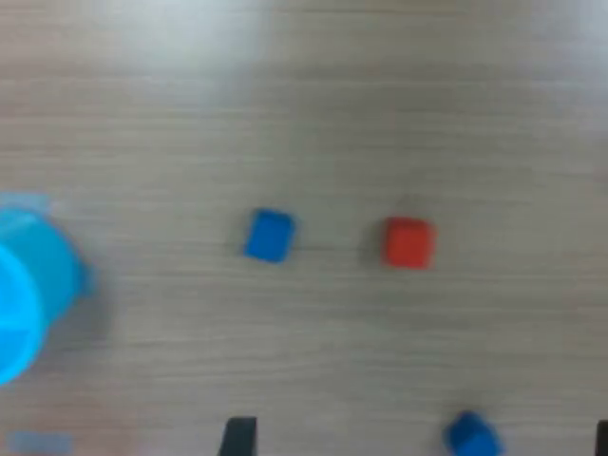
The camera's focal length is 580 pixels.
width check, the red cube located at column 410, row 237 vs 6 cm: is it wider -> No
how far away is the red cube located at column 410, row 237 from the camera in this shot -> Roughly 35.2 cm.
